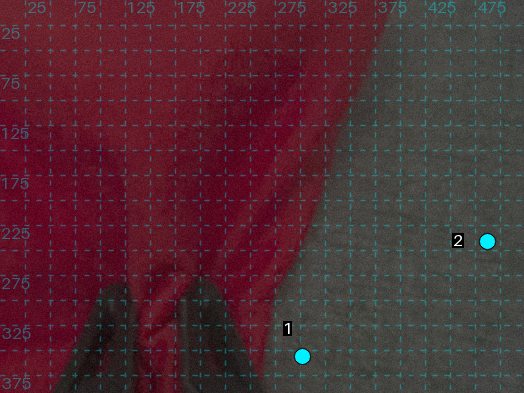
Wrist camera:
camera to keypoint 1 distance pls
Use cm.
10.3
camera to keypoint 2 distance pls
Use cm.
11.3
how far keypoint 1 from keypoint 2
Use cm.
3.8
